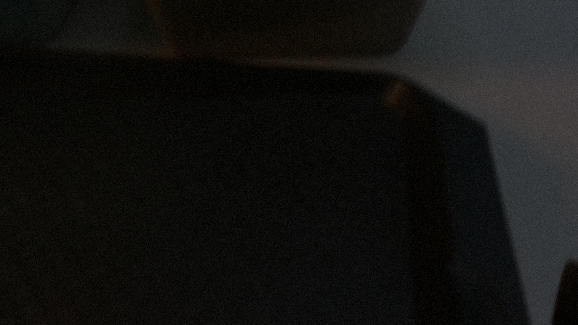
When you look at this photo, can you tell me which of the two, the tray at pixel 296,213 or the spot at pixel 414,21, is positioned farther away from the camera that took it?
the spot at pixel 414,21
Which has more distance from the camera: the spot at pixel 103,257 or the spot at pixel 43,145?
the spot at pixel 43,145
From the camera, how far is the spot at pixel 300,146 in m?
approximately 0.330 meters
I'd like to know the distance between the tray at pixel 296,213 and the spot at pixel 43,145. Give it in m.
approximately 0.147 meters
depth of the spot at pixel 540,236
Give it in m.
approximately 0.297 meters
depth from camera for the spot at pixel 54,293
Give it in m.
approximately 0.259 meters
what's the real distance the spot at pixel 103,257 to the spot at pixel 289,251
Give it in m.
approximately 0.085 meters
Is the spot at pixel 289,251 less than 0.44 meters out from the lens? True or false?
true
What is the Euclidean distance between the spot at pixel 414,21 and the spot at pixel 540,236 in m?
approximately 0.177 meters
